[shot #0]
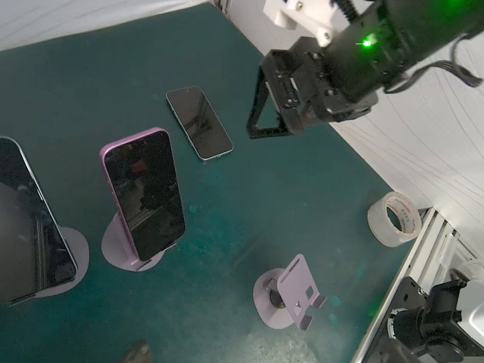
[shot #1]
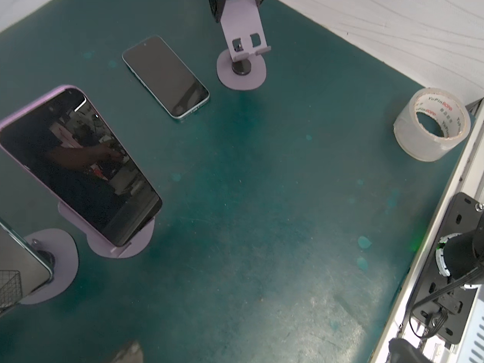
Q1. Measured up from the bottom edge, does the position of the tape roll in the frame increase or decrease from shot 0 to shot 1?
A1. Increase.

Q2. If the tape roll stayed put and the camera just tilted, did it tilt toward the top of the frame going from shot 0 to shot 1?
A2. No.

